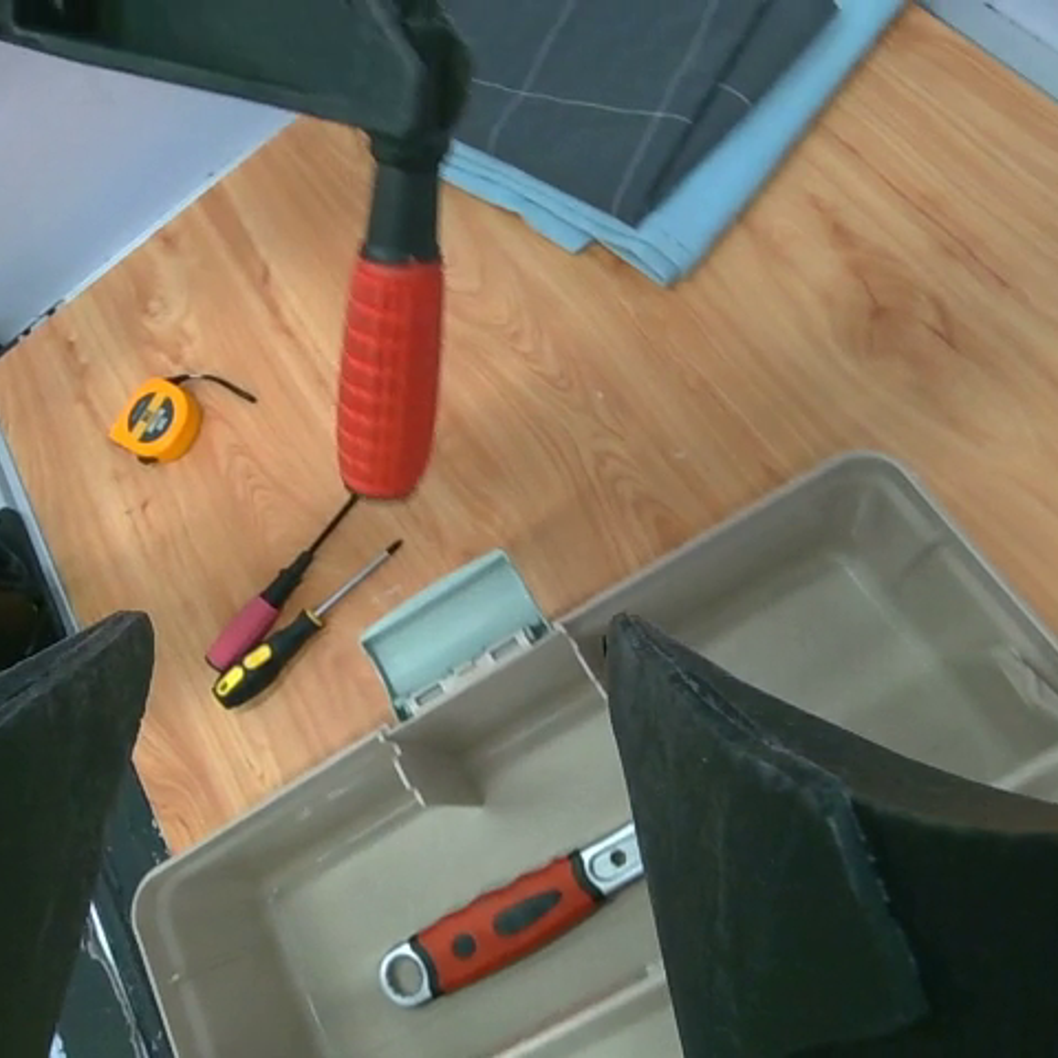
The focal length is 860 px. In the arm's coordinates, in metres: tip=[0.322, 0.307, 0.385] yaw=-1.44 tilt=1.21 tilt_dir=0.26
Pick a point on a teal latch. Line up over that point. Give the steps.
Teal latch: pixel (474, 618)
Spot straight below the gripper: (606, 758)
Gap right in the image ≈ -0.050 m
Gap up in the image ≈ 0.063 m
Image right, in the arm's axes = (cos(yaw), sin(yaw)) = (cos(-1.44), sin(-1.44)) = (0.130, -0.991)
Image up, in the arm's axes = (-sin(yaw), cos(yaw)) = (0.991, 0.130)
Move = gap right × image right + gap up × image up = -0.050 × (0.130, -0.991) + 0.063 × (0.991, 0.130) = (0.056, 0.058) m
New position = tip + move = (0.322, 0.307) + (0.056, 0.058) = (0.378, 0.365) m
Length of the move = √(0.056² + 0.058²) = 0.081 m
Lined up to begin with (within 0.02 m)? 0.081 ≥ 0.02, so no
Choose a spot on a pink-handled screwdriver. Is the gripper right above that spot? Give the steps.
Pink-handled screwdriver: pixel (250, 627)
Spot straight below the gripper: (606, 758)
Gap right in the image ≈ -0.221 m
Gap up in the image ≈ 0.086 m
Image right, in the arm's axes = (cos(yaw), sin(yaw)) = (cos(-1.44), sin(-1.44)) = (0.130, -0.991)
Image up, in the arm's axes = (-sin(yaw), cos(yaw)) = (0.991, 0.130)
Move = gap right × image right + gap up × image up = -0.221 × (0.130, -0.991) + 0.086 × (0.991, 0.130) = (0.056, 0.230) m
New position = tip + move = (0.322, 0.307) + (0.056, 0.230) = (0.378, 0.537) m
Length of the move = √(0.056² + 0.230²) = 0.237 m
Lined up (within 0.02 m)? 0.237 ≥ 0.02, so no
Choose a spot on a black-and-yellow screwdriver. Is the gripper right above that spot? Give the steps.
Black-and-yellow screwdriver: pixel (254, 673)
Spot straight below the gripper: (606, 758)
Gap right in the image ≈ -0.215 m
Gap up in the image ≈ 0.054 m
Image right, in the arm's axes = (cos(yaw), sin(yaw)) = (cos(-1.44), sin(-1.44)) = (0.130, -0.991)
Image up, in the arm's axes = (-sin(yaw), cos(yaw)) = (0.991, 0.130)
Move = gap right × image right + gap up × image up = -0.215 × (0.130, -0.991) + 0.054 × (0.991, 0.130) = (0.026, 0.220) m
New position = tip + move = (0.322, 0.307) + (0.026, 0.220) = (0.348, 0.527) m
Length of the move = √(0.026² + 0.220²) = 0.222 m
Lined up (within 0.02 m)? 0.222 ≥ 0.02, so no
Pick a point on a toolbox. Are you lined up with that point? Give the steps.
Toolbox: pixel (843, 596)
Spot straight below the gripper: (606, 758)
Gap right in the image ≈ 0.132 m
Gap up in the image ≈ 0.082 m
Image right, in the arm's axes = (cos(yaw), sin(yaw)) = (cos(-1.44), sin(-1.44)) = (0.130, -0.991)
Image up, in the arm's axes = (-sin(yaw), cos(yaw)) = (0.991, 0.130)
Move = gap right × image right + gap up × image up = 0.132 × (0.130, -0.991) + 0.082 × (0.991, 0.130) = (0.098, -0.120) m
New position = tip + move = (0.322, 0.307) + (0.098, -0.120) = (0.420, 0.187) m
Length of the move = √(0.098² + (-0.120)²) = 0.155 m
Lined up (within 0.02 m)? 0.155 ≥ 0.02, so no
